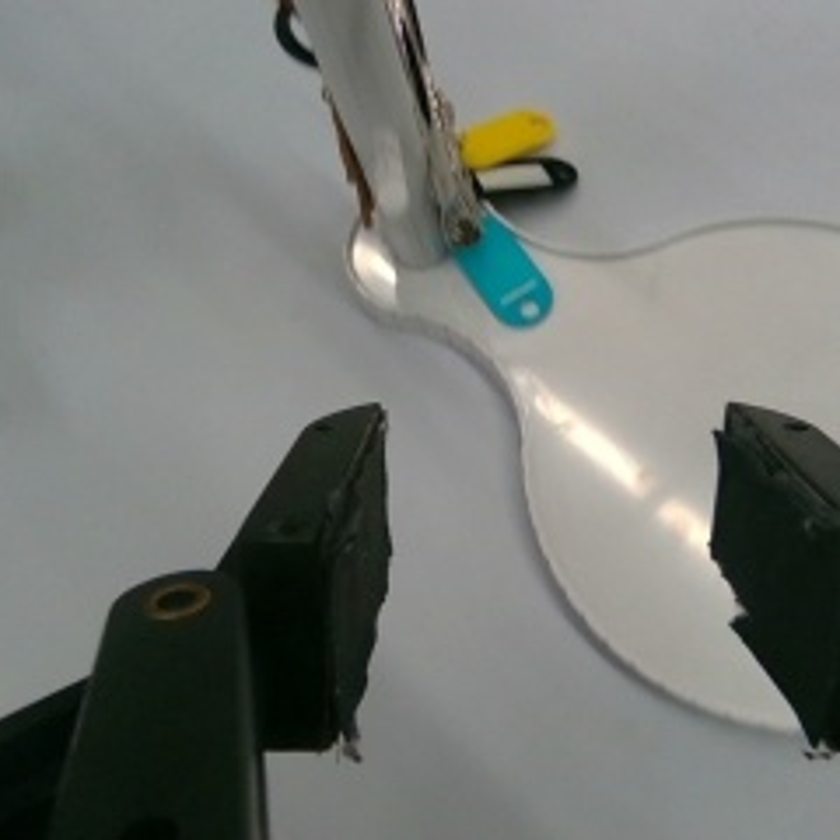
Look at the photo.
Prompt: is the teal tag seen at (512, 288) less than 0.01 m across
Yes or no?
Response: no

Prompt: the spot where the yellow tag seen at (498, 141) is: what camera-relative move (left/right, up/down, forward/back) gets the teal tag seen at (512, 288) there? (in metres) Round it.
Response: 0.00 m left, 0.06 m up, 0.02 m forward

